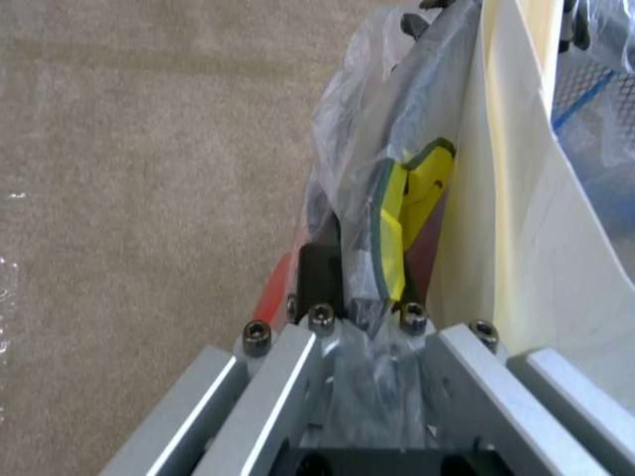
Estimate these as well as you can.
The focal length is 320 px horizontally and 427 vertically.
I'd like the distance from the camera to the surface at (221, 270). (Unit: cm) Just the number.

45

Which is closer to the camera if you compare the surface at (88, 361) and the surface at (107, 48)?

surface at (88, 361)

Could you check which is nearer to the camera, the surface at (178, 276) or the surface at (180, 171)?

surface at (178, 276)

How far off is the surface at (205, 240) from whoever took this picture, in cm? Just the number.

46

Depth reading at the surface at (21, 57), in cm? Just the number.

52

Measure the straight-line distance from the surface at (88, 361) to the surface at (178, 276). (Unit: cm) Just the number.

12

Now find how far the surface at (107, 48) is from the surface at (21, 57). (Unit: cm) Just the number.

12

